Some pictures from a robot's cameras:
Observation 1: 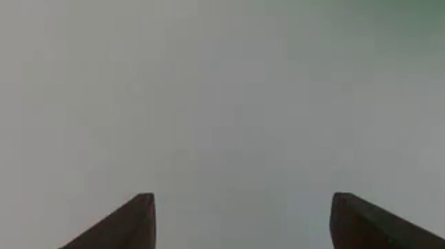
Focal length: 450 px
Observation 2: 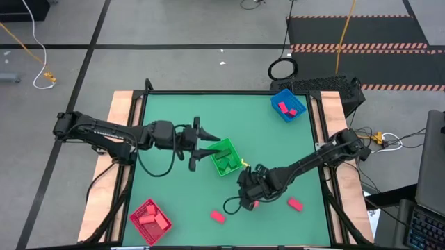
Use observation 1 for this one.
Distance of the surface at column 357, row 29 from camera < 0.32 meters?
yes
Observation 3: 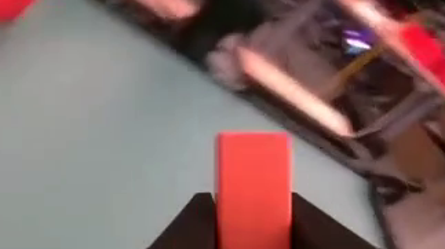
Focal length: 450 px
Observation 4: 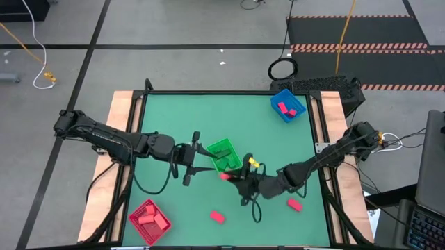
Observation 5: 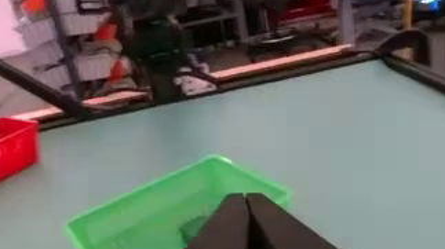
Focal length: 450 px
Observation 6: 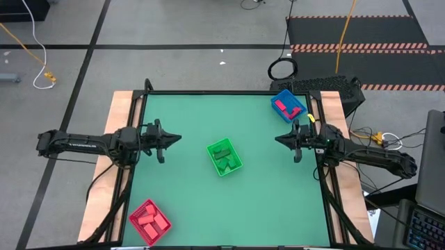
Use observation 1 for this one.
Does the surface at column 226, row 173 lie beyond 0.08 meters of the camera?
yes
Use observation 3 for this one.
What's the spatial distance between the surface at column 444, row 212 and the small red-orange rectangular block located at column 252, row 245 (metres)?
3.938 meters
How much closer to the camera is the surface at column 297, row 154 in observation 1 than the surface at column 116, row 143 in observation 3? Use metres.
0.219 meters
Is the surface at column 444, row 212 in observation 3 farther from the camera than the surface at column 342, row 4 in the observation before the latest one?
yes
